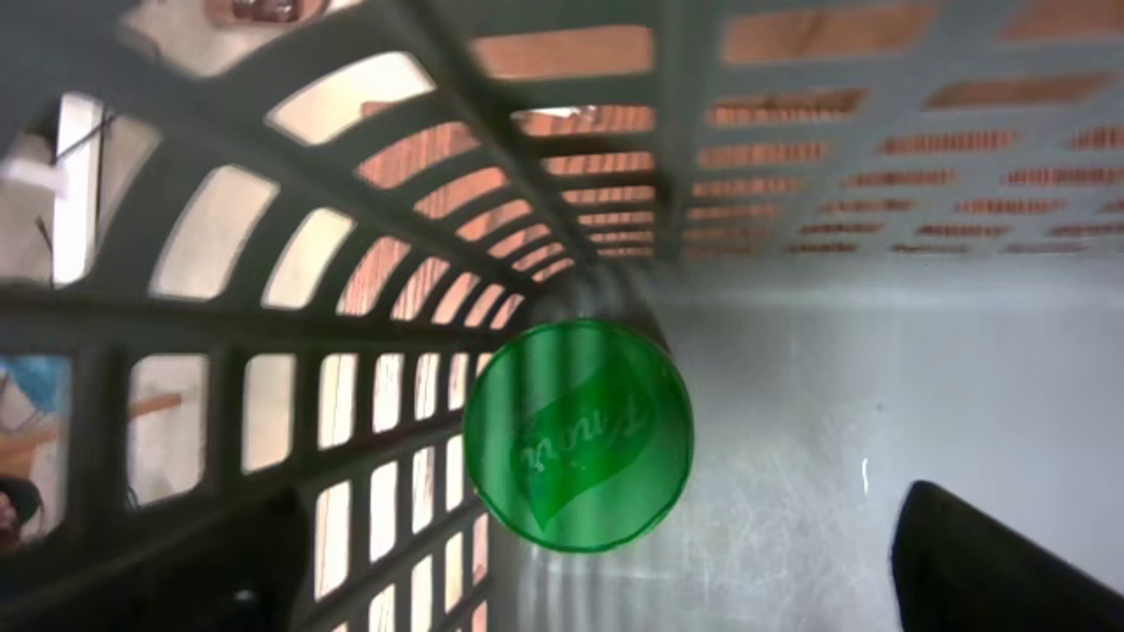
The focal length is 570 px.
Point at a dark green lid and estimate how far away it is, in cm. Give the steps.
Location: (580, 432)
Opposite edges: (464, 436), (692, 436)
Apparent size = 692 − 464 = 228 px
Actual size ≈ 6.5 cm
Depth = focal length × actual size / apparent size = 570 × 6.5 / 228 = 16.2 cm
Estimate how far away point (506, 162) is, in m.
0.127
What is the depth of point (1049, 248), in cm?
19.4
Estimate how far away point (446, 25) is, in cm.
8.4
